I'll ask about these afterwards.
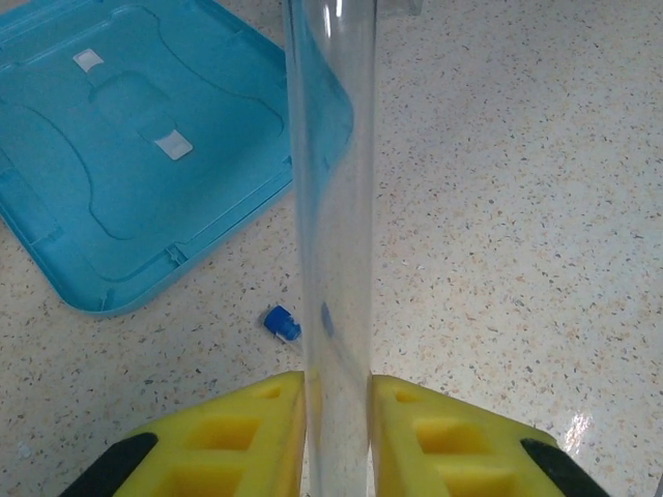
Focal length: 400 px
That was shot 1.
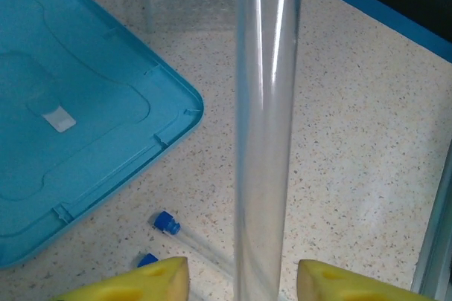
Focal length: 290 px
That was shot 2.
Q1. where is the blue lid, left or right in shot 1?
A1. Left

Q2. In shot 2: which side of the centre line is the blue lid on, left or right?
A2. Left

